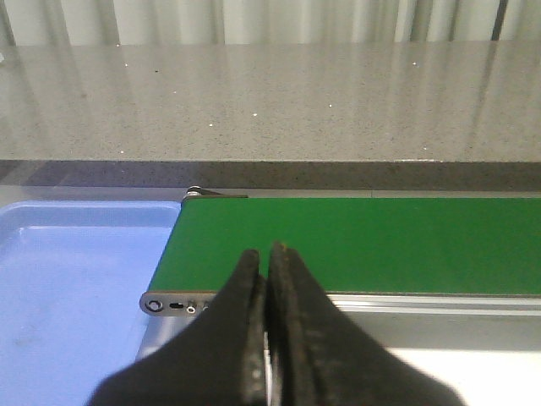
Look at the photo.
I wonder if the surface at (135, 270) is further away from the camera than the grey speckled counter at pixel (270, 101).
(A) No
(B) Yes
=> A
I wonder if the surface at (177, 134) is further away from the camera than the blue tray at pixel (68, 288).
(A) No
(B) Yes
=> B
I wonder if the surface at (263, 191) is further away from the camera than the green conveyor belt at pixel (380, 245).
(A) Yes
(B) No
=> A
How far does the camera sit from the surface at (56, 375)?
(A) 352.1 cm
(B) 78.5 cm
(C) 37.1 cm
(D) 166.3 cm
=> C
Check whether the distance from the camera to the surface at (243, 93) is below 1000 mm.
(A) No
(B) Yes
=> B
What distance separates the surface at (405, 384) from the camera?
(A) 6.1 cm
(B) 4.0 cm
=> A
